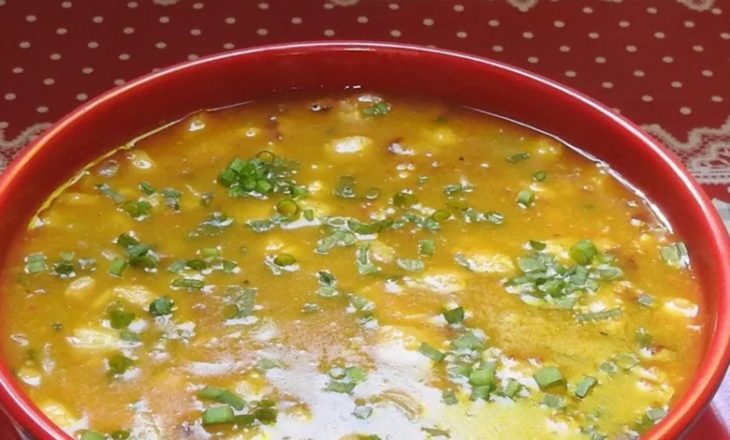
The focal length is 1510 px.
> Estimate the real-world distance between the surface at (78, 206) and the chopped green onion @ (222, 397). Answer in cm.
7.9 cm
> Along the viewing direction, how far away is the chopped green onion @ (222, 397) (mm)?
354 mm
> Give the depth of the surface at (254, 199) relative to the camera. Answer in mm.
406 mm
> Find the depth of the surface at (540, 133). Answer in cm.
43.1 cm
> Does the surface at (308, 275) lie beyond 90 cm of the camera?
no
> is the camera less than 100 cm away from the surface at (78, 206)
yes
